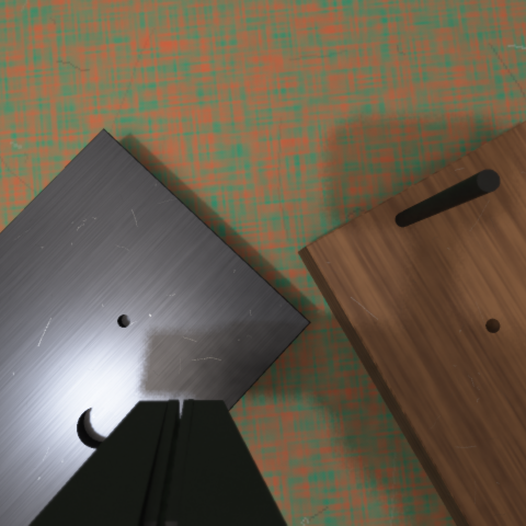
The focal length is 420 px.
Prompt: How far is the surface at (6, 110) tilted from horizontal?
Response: 0 deg

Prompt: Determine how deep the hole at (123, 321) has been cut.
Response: 5 mm

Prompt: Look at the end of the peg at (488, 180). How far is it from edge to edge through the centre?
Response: 5 mm

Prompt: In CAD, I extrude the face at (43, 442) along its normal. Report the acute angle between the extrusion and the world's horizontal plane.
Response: 90 deg

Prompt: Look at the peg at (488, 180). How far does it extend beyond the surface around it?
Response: 47 mm

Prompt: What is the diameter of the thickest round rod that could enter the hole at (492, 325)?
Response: 5 mm

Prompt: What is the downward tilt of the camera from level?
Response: 85 deg

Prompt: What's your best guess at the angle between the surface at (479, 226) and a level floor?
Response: 0 deg

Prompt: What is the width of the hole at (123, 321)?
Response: 4 mm

